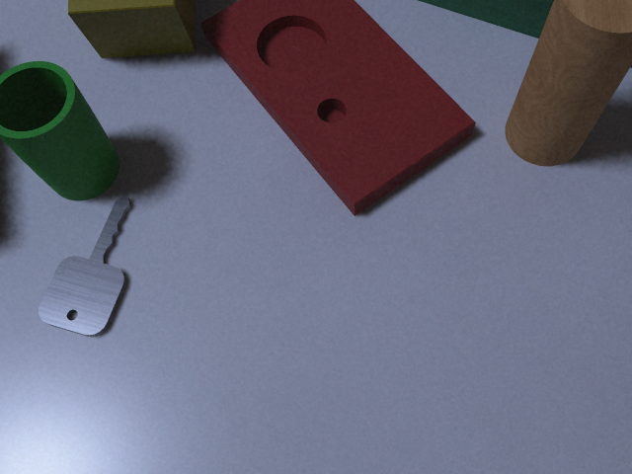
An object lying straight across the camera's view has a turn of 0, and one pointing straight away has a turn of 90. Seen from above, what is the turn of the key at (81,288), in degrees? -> 73
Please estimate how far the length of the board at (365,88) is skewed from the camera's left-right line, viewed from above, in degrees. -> 54
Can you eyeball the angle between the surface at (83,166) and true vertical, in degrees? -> 2
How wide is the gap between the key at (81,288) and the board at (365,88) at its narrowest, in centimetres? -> 7
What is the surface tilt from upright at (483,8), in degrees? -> 0
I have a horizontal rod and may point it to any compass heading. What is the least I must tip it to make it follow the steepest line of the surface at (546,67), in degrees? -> 90
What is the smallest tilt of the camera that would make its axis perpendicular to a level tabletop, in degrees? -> 23
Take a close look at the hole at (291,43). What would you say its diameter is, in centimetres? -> 3
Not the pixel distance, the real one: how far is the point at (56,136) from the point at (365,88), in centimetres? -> 12
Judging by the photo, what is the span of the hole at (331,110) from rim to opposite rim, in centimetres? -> 1
